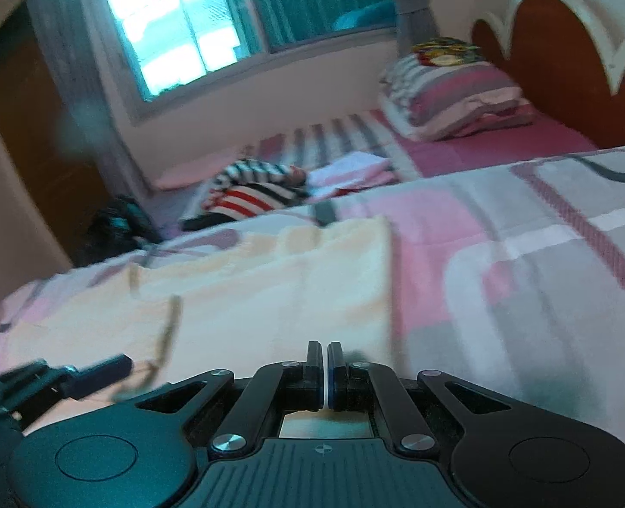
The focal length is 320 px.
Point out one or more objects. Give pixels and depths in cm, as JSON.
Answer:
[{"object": "cream garment", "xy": [280, 285], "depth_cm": 25.8}]

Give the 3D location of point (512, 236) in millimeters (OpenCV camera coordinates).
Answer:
(166, -17, 231)

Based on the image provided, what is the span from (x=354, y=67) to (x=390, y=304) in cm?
170.6

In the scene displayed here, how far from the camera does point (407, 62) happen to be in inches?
48.37

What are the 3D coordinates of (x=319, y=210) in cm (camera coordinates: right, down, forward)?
(0.8, -4.7, 34.6)

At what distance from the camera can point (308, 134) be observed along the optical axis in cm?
156.6

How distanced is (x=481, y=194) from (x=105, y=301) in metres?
0.436

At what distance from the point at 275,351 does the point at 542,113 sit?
4.853 ft

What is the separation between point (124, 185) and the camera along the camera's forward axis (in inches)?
67.12

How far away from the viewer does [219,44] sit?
5.106 ft

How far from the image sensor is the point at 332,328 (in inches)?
8.26

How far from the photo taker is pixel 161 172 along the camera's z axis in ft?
5.986

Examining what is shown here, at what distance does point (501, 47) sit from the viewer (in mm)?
1122

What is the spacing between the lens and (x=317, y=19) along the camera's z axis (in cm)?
146.8

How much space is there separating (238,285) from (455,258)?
18.0 cm

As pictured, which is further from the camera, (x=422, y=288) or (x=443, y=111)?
(x=443, y=111)

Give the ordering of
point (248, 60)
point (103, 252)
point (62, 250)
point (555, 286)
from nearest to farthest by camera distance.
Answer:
1. point (555, 286)
2. point (103, 252)
3. point (248, 60)
4. point (62, 250)

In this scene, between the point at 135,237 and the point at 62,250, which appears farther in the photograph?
the point at 62,250
